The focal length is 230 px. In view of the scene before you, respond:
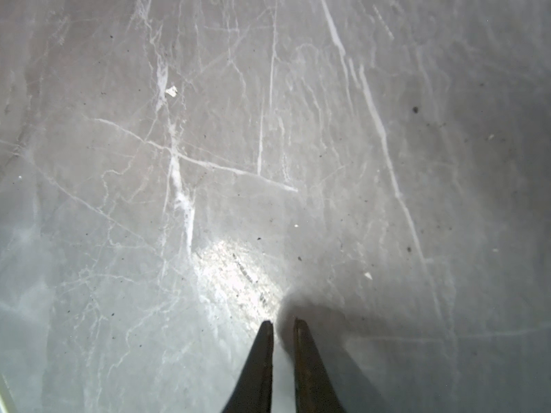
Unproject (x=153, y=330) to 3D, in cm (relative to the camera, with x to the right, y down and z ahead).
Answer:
(-6.3, 6.0, 12.5)

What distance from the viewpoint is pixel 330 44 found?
0.11m

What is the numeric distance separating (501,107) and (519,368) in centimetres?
9.0

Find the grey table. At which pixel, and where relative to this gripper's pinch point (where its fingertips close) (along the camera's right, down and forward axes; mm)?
[210, 161], offset (-36, -70, 27)

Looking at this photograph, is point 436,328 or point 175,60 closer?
point 436,328

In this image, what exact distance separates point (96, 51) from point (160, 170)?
95 mm

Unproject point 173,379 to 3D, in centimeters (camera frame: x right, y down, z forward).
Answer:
(-5.1, 8.1, 12.0)

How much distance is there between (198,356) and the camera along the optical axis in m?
0.12

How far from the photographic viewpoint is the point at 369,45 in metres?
0.10

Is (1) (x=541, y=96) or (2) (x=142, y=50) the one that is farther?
(2) (x=142, y=50)

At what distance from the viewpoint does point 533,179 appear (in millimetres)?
83

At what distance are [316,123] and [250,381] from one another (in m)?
0.10

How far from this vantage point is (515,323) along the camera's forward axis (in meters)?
0.08

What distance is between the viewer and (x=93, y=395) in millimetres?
133

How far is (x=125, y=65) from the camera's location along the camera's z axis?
0.473 feet

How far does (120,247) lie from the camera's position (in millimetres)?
135

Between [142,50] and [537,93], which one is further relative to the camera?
[142,50]

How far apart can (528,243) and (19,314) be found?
0.885 ft
